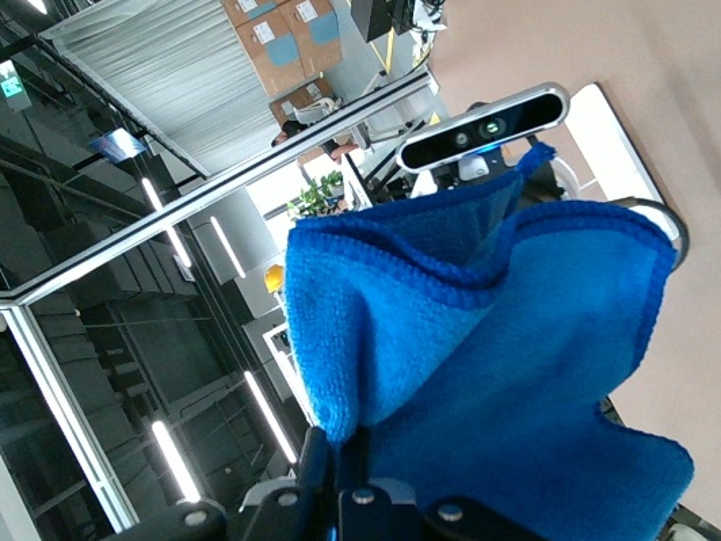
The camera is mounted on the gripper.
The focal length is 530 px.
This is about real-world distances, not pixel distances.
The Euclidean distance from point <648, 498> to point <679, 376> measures 82.4 centimeters.
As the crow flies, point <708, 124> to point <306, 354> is 57.8 centimeters.
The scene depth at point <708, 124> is 54.0 centimeters.
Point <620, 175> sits 71.8 centimeters from the camera.
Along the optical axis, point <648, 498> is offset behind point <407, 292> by 2.4 centimeters.
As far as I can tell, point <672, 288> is 74.8 centimeters from the camera.
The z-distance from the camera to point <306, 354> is 14.5 centimeters.
